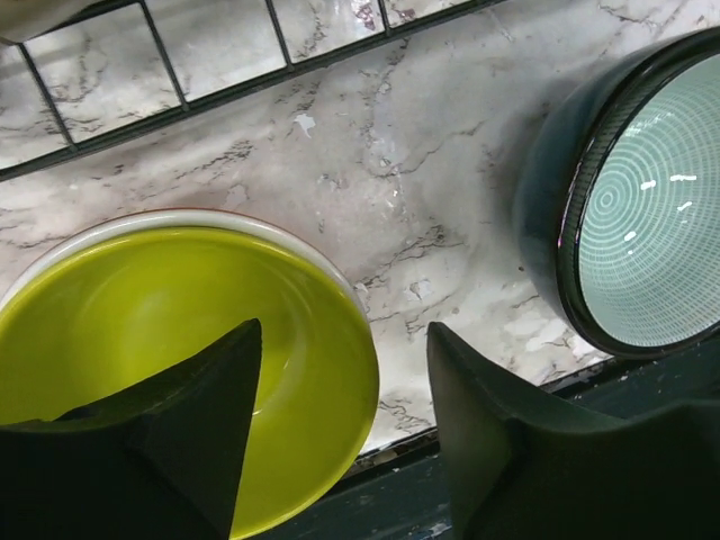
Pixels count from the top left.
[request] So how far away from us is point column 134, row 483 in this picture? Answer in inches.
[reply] 2.6
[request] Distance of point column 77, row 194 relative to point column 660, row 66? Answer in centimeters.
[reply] 20.2
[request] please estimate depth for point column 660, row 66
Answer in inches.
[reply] 5.3
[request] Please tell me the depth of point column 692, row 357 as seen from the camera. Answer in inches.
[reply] 11.9
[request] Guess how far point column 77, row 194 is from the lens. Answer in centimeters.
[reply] 16.0
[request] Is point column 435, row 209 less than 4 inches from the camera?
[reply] no
